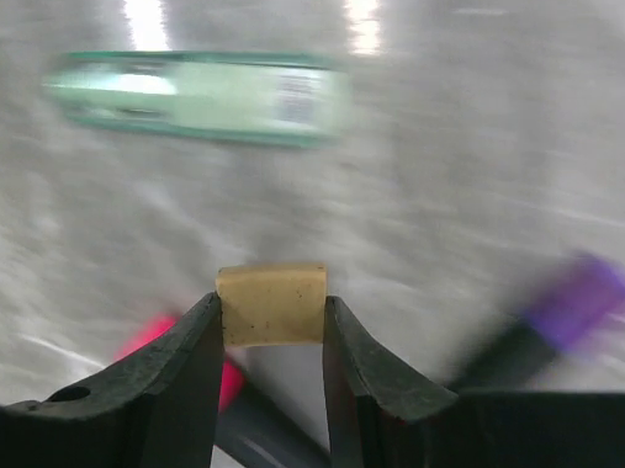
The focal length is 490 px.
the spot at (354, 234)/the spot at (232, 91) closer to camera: the spot at (232, 91)
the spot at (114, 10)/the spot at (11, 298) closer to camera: the spot at (114, 10)
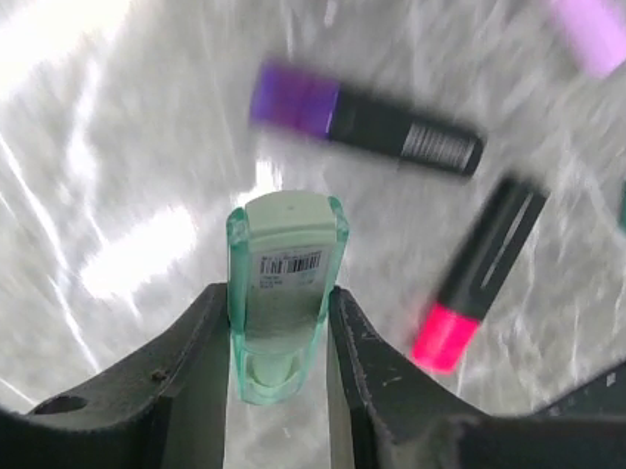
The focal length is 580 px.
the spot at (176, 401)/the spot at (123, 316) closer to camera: the spot at (176, 401)
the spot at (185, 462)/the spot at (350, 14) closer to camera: the spot at (185, 462)
